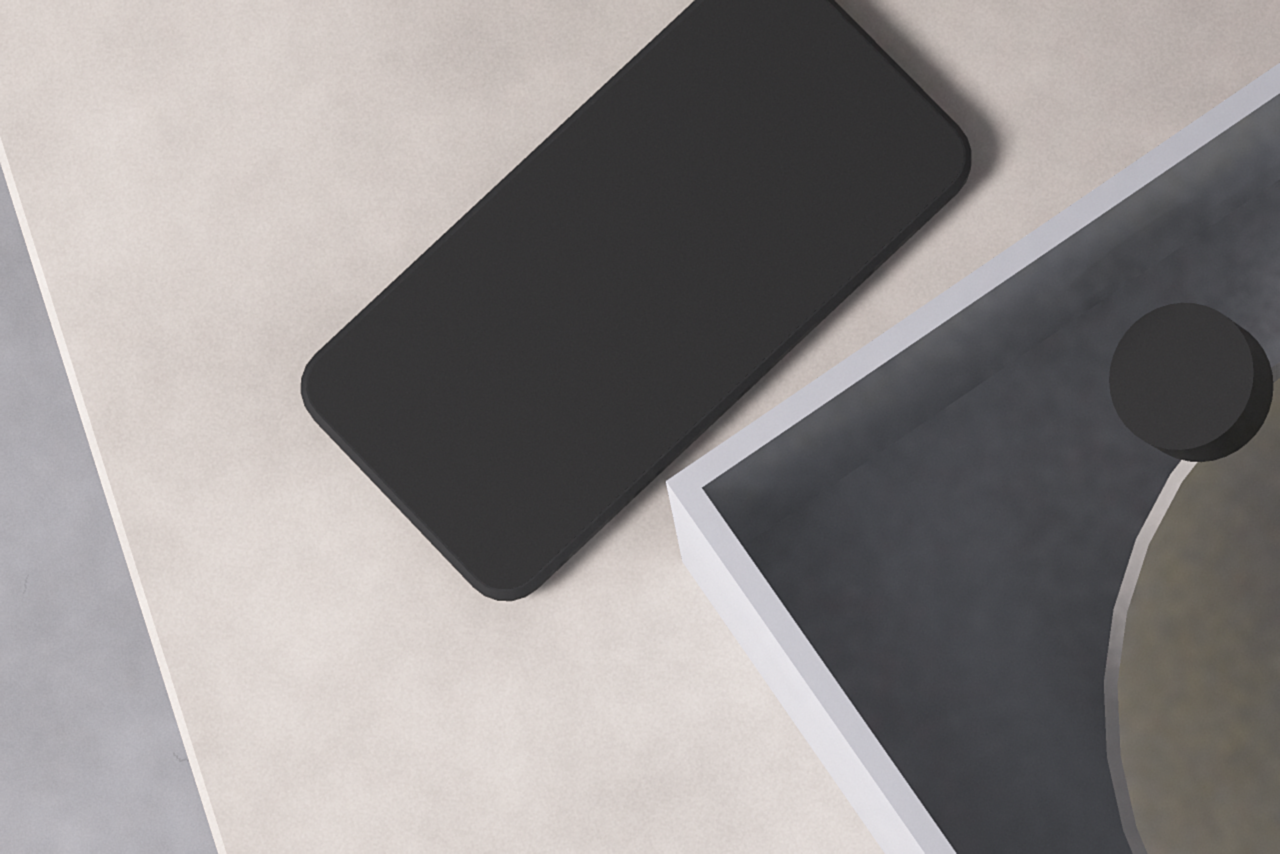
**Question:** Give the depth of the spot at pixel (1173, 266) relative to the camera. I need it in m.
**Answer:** Roughly 1.24 meters

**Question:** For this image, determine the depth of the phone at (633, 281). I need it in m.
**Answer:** Roughly 1.24 meters

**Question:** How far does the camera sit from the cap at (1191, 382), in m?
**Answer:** Roughly 1.16 meters

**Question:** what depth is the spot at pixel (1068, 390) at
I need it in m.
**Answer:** Roughly 1.24 meters

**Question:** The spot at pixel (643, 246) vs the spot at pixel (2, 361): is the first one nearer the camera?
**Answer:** Yep

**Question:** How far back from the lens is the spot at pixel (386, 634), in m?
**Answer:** Roughly 1.24 meters

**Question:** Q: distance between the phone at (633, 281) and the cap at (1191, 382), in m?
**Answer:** Roughly 0.15 meters

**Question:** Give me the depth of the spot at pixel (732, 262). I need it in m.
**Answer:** Roughly 1.24 meters

